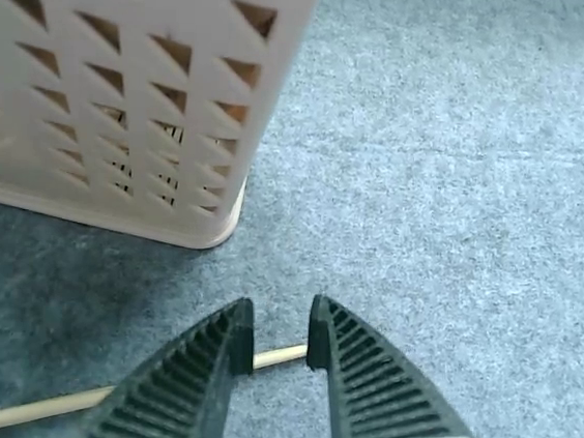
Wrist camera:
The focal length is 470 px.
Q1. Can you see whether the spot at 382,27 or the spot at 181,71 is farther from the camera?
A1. the spot at 382,27

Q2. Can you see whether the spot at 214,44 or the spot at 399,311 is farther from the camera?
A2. the spot at 399,311

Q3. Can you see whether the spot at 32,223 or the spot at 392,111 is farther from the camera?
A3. the spot at 392,111

